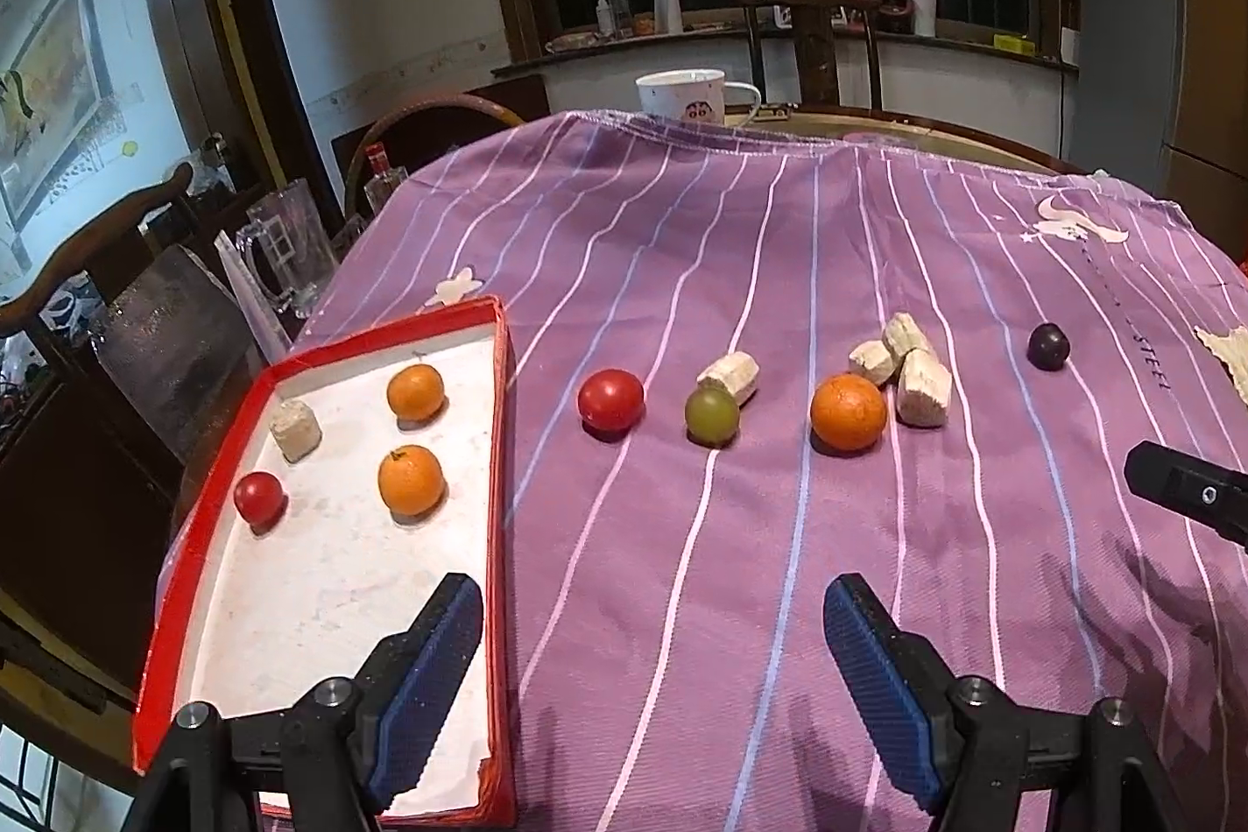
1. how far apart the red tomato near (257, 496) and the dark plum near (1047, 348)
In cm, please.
46.4
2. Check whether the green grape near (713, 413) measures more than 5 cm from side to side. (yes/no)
no
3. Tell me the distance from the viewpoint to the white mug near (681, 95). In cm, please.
49.6
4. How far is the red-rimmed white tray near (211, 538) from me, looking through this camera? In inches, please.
9.4
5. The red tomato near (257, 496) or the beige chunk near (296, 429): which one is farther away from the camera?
beige chunk
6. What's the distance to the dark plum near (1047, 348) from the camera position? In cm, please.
25.2
